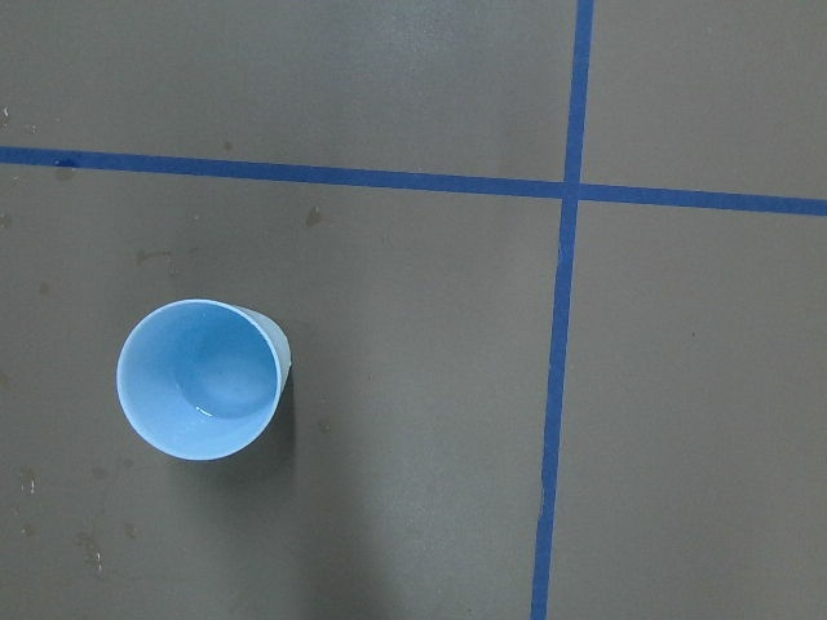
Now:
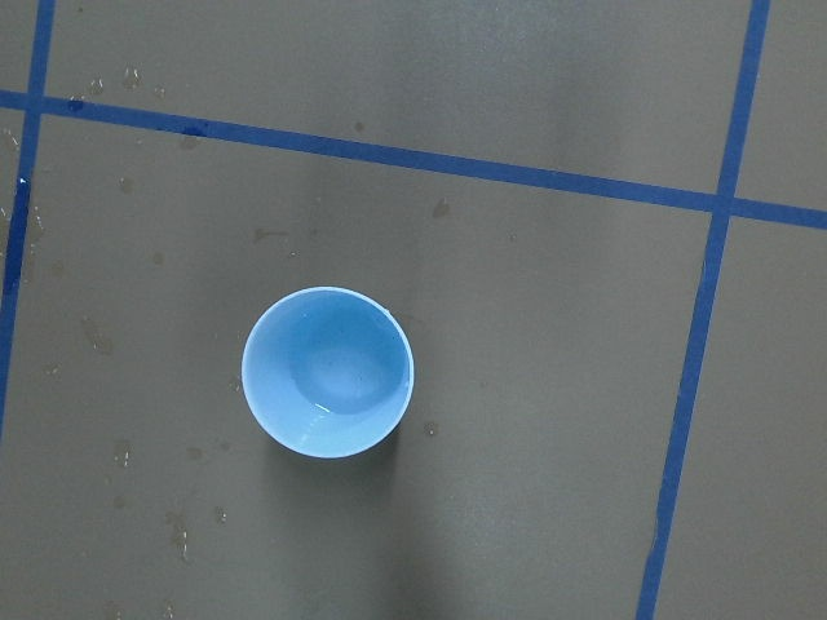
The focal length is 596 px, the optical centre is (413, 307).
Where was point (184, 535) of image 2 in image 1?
[97, 554]
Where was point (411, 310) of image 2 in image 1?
[295, 315]
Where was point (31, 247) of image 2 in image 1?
out of view
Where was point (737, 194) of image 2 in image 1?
[582, 180]
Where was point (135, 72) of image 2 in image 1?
[4, 111]
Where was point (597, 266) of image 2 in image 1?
[463, 257]
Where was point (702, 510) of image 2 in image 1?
[582, 472]
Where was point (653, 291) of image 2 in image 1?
[516, 275]
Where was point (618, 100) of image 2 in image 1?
[466, 103]
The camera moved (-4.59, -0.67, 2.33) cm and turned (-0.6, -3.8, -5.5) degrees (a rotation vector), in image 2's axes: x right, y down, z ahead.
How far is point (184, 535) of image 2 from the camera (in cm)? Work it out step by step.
Same point in image 1: (97, 554)
Lens distortion: small
Without the rotation = (97, 554) rotated by (0.6, 3.8, 5.5) degrees = (126, 510)
Shift in x = 126 − 184 = -58 px
Pixels from centre = 126 − 413 = -287 px
Depth = (focal length × move right − pixels from centre × move ahead) ÷ shift = (596 × (-4.59) − (-287) × 2.33) ÷ (-58) = (-2735.64 − (-668.71)) ÷ (-58) = -2066.93 ÷ (-58) = 35.6 cm
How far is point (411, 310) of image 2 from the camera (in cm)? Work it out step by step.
Same point in image 1: (295, 315)
Lens distortion: small
Without the rotation = (295, 315) rotated by (0.6, 3.8, 5.5) degrees = (336, 299)
Shift in x = 336 − 411 = -75 px
Pixels from centre = 336 − 413 = -77 px
Depth = (focal length × move right − pixels from centre × move ahead) ÷ shift = (596 × (-4.59) − (-77) × 2.33) ÷ (-75) = (-2735.64 − (-179.41)) ÷ (-75) = -2556.23 ÷ (-75) = 34.1 cm
